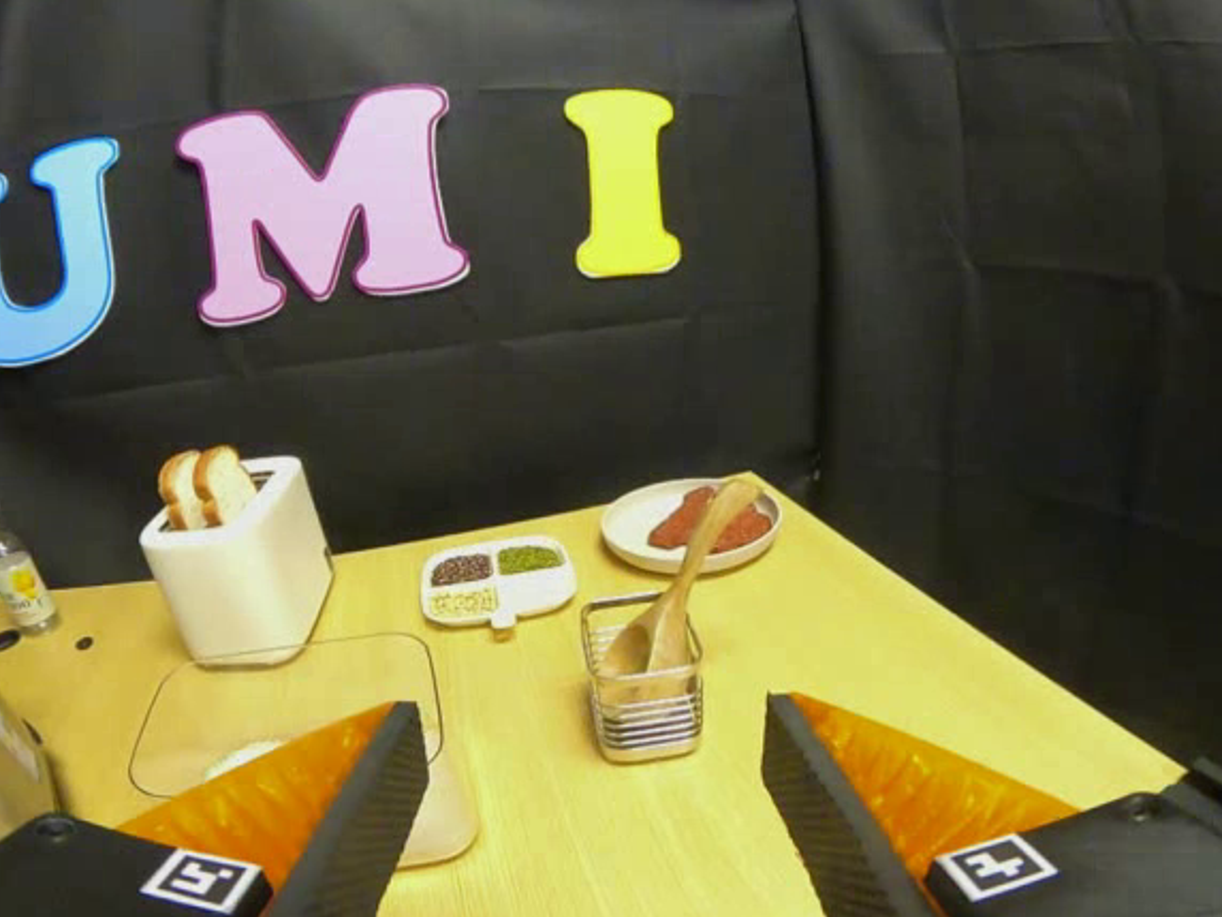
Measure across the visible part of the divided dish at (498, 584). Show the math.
Physical size ≈ 17.0 cm
Edge pixels: (422, 594), (574, 575)
Apparent size = √((574 - 422)² + (594 - 575)²) = 153 px
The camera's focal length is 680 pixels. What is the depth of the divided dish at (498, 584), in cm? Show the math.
Distance = focal length × physical size / apparent size = 680 × 17.0 / 153 = 75.6 cm
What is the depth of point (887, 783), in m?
0.091
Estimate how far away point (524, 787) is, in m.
0.427
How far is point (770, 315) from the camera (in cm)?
112.3
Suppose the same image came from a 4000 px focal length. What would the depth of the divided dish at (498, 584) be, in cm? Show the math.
Distance = focal length × physical size / apparent size = 4000 × 17.0 / 153 = 444.4 cm
